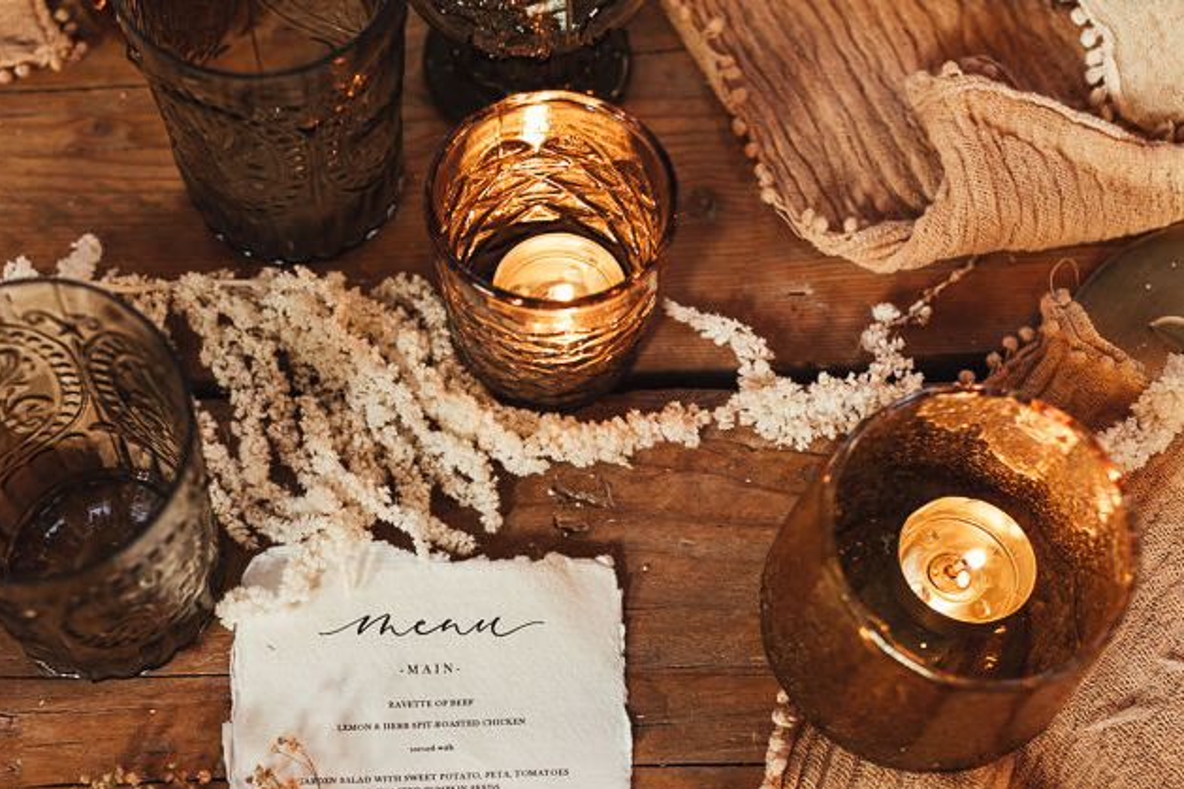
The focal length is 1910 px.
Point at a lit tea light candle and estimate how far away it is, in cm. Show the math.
Location: (966, 560)
Opposite edges: (904, 524), (1030, 595)
Apparent size = sqrt((1030 - 904)^2 + (595 - 524)^2) = 145 px
Real size ≈ 3.8 cm
Distance from the camera = focal length * real size / apparent size = 1910 * 3.8 / 145 = 50.1 cm
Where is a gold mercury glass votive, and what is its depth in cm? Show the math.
Location: (947, 580)
Opposite edges: (827, 731), (1072, 418)
Apparent size = sqrt((1072 - 827)^2 + (731 - 418)^2) = 397 px
Real size ≈ 10.0 cm
Distance from the camera = focal length * real size / apparent size = 1910 * 10.0 / 397 = 48.1 cm
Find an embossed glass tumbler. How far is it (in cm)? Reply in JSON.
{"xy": [49, 471], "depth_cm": 50.7}
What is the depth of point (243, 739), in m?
0.508
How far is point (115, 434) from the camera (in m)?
0.502
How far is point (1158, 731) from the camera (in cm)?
50.2
